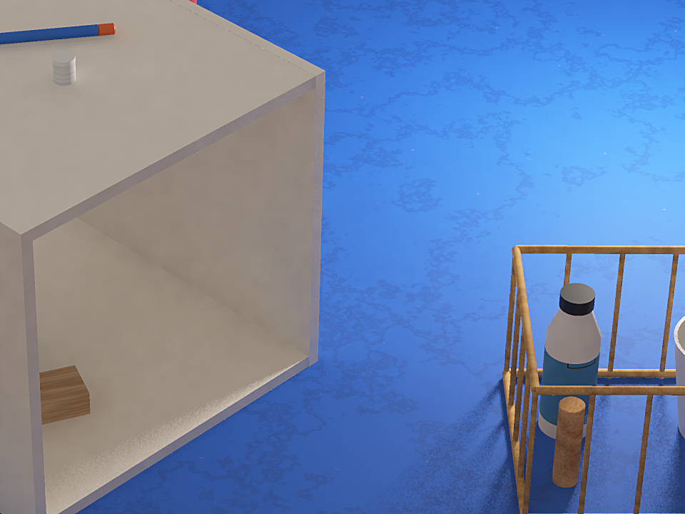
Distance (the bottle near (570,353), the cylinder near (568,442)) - 0.08 meters
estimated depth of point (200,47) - 2.29 meters
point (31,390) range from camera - 2.15 meters
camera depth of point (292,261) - 2.39 meters
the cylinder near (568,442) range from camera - 2.28 meters
